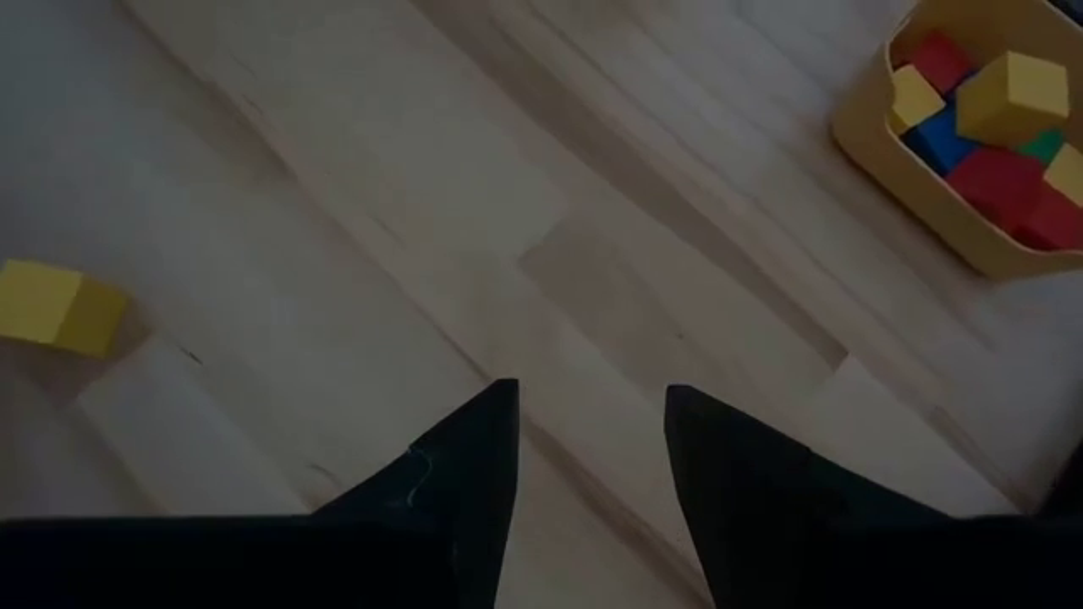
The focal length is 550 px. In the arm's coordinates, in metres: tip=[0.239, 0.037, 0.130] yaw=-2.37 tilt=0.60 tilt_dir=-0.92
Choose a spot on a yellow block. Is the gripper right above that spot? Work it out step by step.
Yellow block: pixel (1012, 102)
Where the gripper would land: (544, 423)
Error right in the image ~ 0.214 m
Error up in the image ~ 0.145 m
Image right, in the arm's axes = (cos(yaw), sin(yaw)) = (cos(-2.37), sin(-2.37)) = (-0.717, -0.697)
Image up, in the arm's axes = (-sin(yaw), cos(yaw)) = (0.697, -0.717)
Move = error right * image right + error up * image up = 0.214 * (-0.717, -0.697) + 0.145 * (0.697, -0.717) = (-0.052, -0.253) m
New position = tip + move = (0.239, 0.037) + (-0.052, -0.253) = (0.187, -0.216) m
Length of the move = sqrt((-0.052)**2 + (-0.253)**2) = 0.258 m
Lined up (within 0.02 m)? 0.258 >= 0.02, so no
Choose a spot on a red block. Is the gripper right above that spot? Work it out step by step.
Red block: pixel (994, 178)
Where the gripper would land: (544, 423)
Error right in the image ~ 0.220 m
Error up in the image ~ 0.118 m
Image right, in the arm's axes = (cos(yaw), sin(yaw)) = (cos(-2.37), sin(-2.37)) = (-0.717, -0.697)
Image up, in the arm's axes = (-sin(yaw), cos(yaw)) = (0.697, -0.717)
Move = error right * image right + error up * image up = 0.220 * (-0.717, -0.697) + 0.118 * (0.697, -0.717) = (-0.075, -0.238) m
New position = tip + move = (0.239, 0.037) + (-0.075, -0.238) = (0.164, -0.201) m
Length of the move = sqrt((-0.075)**2 + (-0.238)**2) = 0.250 m
Lined up (within 0.02 m)? 0.250 >= 0.02, so no
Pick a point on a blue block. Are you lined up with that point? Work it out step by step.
Blue block: pixel (934, 142)
Where the gripper would land: (544, 423)
Error right in the image ~ 0.197 m
Error up in the image ~ 0.139 m
Image right, in the arm's axes = (cos(yaw), sin(yaw)) = (cos(-2.37), sin(-2.37)) = (-0.717, -0.697)
Image up, in the arm's axes = (-sin(yaw), cos(yaw)) = (0.697, -0.717)
Move = error right * image right + error up * image up = 0.197 * (-0.717, -0.697) + 0.139 * (0.697, -0.717) = (-0.044, -0.237) m
New position = tip + move = (0.239, 0.037) + (-0.044, -0.237) = (0.195, -0.200) m
Length of the move = sqrt((-0.044)**2 + (-0.237)**2) = 0.241 m
Lined up (within 0.02 m)? 0.241 >= 0.02, so no
